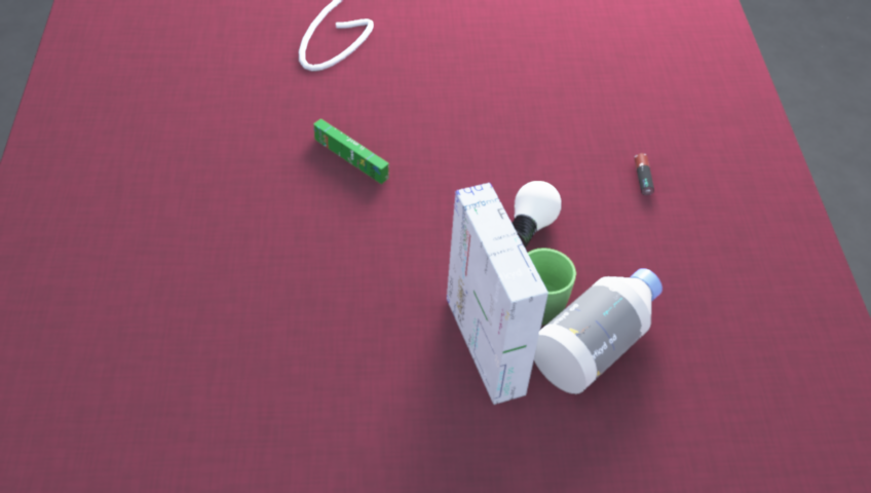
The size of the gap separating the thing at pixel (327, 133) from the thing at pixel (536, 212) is 14 centimeters.
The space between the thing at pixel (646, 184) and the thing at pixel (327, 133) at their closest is 27 centimeters.
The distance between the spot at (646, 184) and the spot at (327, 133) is 35 centimeters.
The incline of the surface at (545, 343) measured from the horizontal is 90 deg.
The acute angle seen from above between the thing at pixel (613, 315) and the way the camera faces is 42 deg.
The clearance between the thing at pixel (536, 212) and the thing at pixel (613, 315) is 8 centimeters.
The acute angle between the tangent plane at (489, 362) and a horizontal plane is 90 deg.
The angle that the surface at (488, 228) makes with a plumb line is 90 deg.
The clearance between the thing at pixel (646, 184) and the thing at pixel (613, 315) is 14 centimeters.
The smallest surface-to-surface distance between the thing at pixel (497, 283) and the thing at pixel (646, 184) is 22 centimeters.
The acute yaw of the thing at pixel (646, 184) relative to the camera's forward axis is 4 deg.
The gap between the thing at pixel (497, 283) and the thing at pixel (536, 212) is 6 centimeters.
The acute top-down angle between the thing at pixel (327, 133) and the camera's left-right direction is 41 deg.
